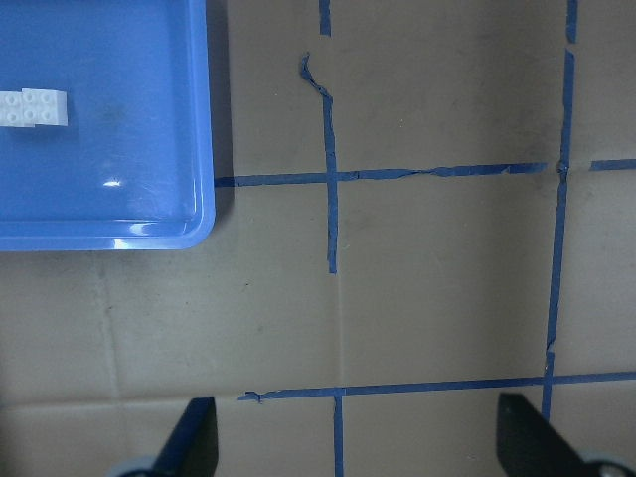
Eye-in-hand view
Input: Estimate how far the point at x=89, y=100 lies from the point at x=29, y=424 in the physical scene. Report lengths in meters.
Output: approx. 0.355 meters
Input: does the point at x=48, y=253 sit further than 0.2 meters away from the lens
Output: yes
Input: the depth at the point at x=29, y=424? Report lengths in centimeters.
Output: approx. 50.2 centimeters
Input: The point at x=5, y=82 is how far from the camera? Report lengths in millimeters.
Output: approx. 438 millimeters
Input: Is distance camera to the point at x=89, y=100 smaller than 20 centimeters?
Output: no
